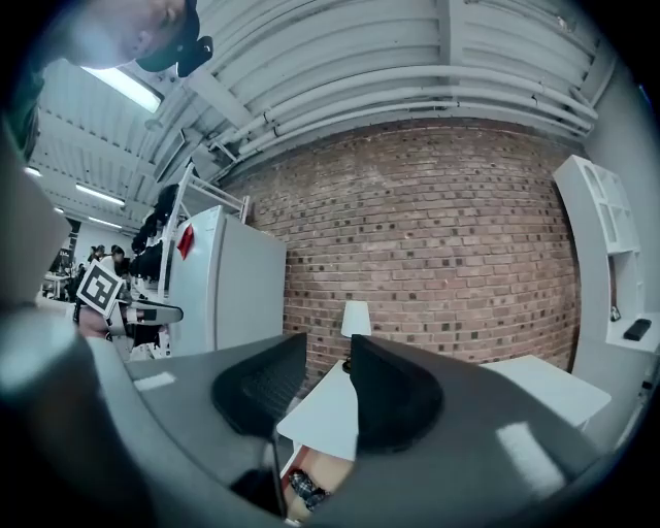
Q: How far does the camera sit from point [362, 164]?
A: Maybe 1.021 metres.
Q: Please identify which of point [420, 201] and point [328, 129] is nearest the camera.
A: Point [420, 201] sits closer.
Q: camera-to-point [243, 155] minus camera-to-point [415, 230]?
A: About 0.499 metres further away.
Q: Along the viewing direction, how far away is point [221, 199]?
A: 1.121 metres, roughly.
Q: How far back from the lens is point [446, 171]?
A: Around 0.788 metres.
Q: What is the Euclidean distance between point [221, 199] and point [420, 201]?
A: Best guess: 1.482 metres.
